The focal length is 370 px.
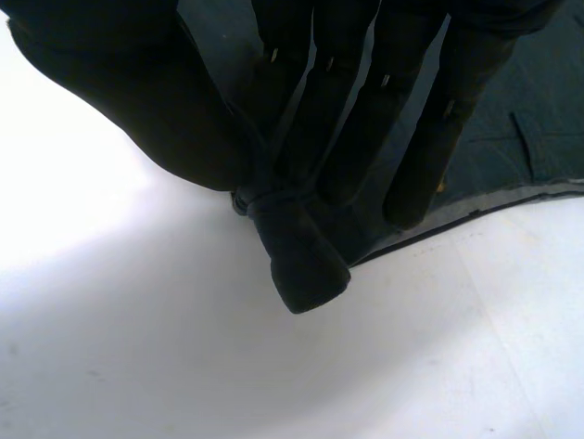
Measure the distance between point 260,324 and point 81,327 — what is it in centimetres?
7.7

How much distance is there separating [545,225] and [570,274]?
0.119ft

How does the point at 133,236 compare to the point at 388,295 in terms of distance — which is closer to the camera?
the point at 133,236

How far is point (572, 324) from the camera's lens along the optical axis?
0.771 ft

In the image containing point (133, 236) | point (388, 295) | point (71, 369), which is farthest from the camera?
point (388, 295)

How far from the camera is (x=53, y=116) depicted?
0.177 metres

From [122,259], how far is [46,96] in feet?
0.305

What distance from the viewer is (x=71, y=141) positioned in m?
0.176

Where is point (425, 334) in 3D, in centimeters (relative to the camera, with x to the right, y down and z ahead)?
(7.2, 6.3, 19.9)

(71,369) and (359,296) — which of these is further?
(359,296)

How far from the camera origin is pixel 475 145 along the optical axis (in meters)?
0.255

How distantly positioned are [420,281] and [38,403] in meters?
0.189

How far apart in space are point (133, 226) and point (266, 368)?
91mm

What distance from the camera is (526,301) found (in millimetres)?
229

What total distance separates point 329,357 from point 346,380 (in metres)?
0.013

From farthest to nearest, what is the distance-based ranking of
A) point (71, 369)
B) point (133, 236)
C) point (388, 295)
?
point (388, 295) → point (133, 236) → point (71, 369)

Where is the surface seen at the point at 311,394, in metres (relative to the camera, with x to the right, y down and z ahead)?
(0.009, 0.083, 0.172)

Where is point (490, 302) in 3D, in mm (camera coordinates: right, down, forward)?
(120, 50, 220)

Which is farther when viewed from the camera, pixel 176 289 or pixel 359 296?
pixel 359 296

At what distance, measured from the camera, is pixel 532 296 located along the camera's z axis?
0.760ft

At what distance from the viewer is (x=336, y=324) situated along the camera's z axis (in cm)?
18.5

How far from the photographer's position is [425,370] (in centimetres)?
19.2

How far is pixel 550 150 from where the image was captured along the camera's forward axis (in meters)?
0.265
